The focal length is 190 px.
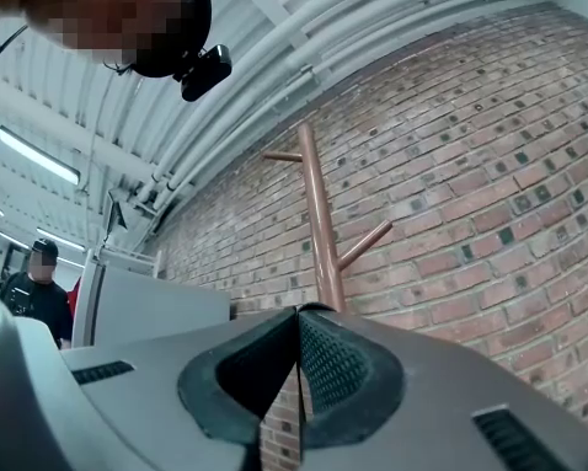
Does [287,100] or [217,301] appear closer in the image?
[217,301]

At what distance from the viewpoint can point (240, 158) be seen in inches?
51.52

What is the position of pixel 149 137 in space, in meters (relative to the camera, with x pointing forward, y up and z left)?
(1.414, 0.944, 1.459)

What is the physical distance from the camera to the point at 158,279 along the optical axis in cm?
52.8

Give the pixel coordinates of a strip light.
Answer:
(39,156)

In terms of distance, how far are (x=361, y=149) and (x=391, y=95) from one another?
1.069 feet

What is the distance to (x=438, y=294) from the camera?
0.38 m

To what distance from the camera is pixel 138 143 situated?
57.21 inches

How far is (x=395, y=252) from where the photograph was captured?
0.48 m

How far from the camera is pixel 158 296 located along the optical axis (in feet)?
1.69

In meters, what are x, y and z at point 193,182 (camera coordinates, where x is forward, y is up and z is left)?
(1.861, 0.569, 1.122)

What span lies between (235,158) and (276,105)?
0.53 metres

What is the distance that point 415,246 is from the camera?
1.465ft

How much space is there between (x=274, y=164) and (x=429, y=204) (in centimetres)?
78.8

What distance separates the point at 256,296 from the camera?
2.469 feet

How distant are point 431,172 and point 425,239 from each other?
0.21 m

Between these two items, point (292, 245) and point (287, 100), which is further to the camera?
point (287, 100)

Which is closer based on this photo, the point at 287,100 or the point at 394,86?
the point at 394,86
